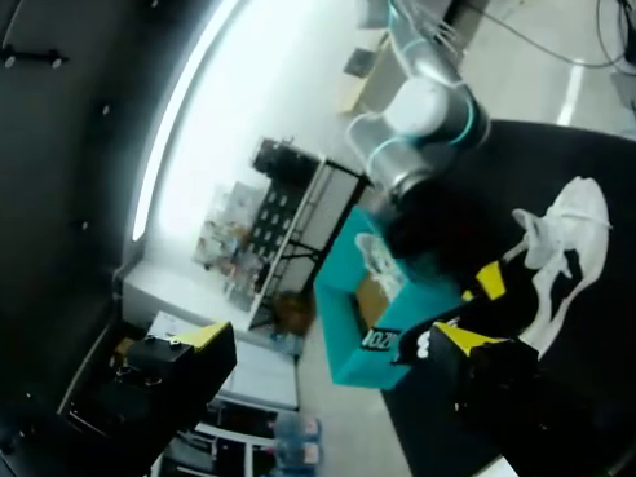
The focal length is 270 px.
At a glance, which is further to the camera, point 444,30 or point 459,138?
point 444,30

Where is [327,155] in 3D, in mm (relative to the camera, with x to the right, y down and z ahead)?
(107, -954, 3056)

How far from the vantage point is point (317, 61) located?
2.602 metres

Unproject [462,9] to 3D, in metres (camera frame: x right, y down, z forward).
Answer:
(1.858, -3.003, 2.254)

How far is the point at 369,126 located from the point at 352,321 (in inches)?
21.29

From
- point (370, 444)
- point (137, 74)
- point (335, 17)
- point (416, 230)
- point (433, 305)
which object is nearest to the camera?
point (416, 230)

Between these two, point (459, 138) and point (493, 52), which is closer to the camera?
point (459, 138)

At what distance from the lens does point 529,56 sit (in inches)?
46.23

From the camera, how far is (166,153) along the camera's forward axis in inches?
114.82

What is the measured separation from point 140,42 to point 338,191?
119.81 inches

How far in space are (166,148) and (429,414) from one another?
3553 millimetres

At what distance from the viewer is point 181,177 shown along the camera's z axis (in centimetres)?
305.9

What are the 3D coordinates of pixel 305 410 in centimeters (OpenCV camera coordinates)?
(-15.7, 185.4, 252.5)

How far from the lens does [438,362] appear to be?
93mm

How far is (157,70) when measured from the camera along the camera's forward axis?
7.241 ft

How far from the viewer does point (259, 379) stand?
281.3 cm

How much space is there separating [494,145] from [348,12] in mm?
3044

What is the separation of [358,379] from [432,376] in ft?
0.506

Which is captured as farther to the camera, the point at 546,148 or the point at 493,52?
the point at 493,52

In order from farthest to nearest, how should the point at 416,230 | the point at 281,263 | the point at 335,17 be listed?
the point at 281,263 > the point at 335,17 > the point at 416,230

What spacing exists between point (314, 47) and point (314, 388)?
3712 mm

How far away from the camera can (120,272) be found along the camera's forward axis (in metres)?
2.903

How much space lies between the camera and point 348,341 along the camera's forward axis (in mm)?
666
